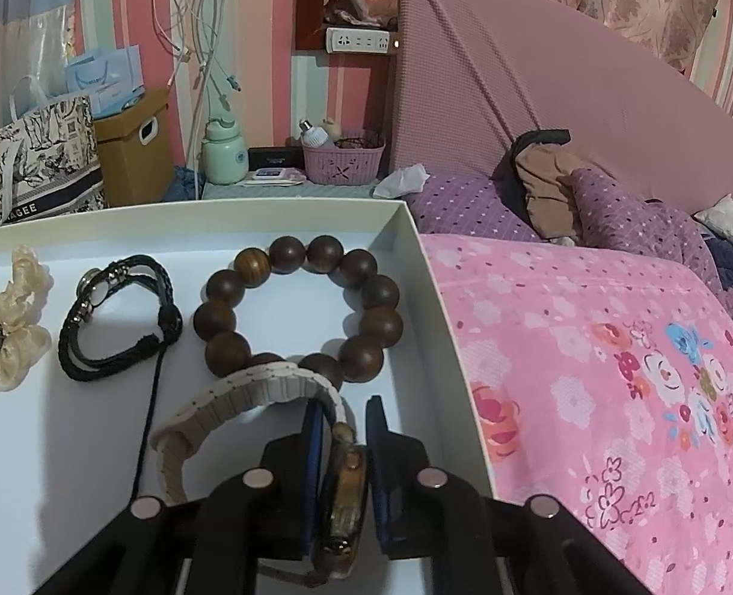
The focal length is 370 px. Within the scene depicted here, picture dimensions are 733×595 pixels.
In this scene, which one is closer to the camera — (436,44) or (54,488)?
(54,488)

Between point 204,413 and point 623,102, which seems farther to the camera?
point 623,102

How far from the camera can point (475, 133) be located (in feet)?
2.587

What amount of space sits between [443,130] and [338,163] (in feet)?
0.833

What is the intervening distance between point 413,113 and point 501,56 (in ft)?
0.884

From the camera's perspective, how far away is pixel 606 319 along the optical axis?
0.187m

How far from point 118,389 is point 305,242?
0.398ft

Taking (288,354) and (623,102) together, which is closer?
(288,354)

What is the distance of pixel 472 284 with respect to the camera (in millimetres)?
195

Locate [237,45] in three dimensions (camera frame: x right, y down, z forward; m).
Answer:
(-0.282, -0.587, 0.671)

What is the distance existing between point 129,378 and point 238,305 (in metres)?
0.063

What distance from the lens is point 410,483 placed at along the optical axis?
0.073 m

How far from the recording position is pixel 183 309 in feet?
0.538

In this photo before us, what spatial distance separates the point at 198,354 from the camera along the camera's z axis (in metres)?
0.150

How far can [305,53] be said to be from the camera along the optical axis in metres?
0.724

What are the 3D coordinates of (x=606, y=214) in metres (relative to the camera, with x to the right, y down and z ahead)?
(0.483, -0.169, 0.616)

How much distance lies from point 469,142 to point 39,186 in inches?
34.77

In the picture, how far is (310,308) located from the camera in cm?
17.6

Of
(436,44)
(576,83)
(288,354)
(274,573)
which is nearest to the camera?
(274,573)

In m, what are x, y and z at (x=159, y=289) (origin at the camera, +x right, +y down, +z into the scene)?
(-0.099, -0.004, 0.158)

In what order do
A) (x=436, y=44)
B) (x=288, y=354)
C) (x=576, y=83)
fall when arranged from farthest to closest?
(x=576, y=83) > (x=436, y=44) > (x=288, y=354)

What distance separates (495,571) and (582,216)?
2.639 ft

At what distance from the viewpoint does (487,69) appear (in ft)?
2.293
